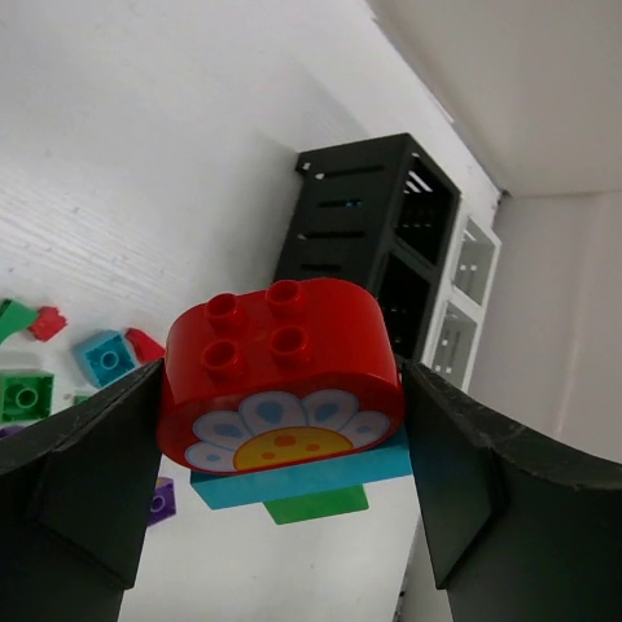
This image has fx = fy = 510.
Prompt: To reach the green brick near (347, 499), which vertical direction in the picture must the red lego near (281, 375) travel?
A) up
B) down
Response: B

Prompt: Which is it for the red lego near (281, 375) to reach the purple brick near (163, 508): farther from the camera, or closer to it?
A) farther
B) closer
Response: A

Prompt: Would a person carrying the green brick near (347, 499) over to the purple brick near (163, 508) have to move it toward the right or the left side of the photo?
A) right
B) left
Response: B

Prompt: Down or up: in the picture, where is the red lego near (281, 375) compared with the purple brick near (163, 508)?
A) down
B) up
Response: B

